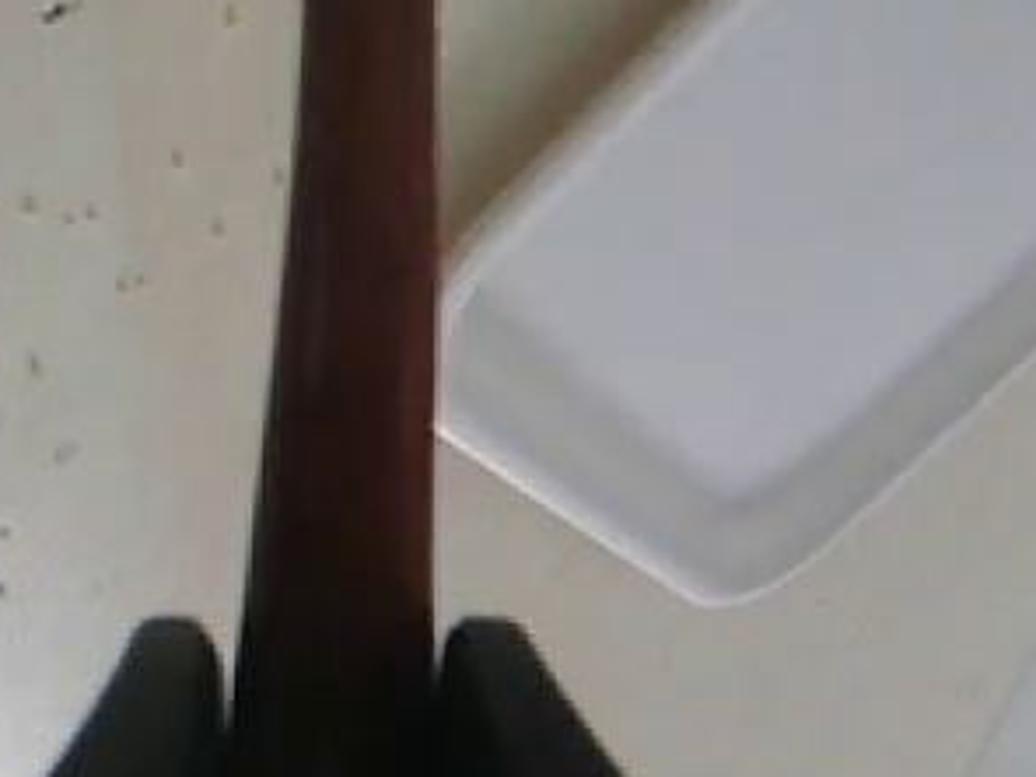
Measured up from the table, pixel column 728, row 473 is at 0 cm.
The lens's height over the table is 15 cm.
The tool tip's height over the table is 10 cm.
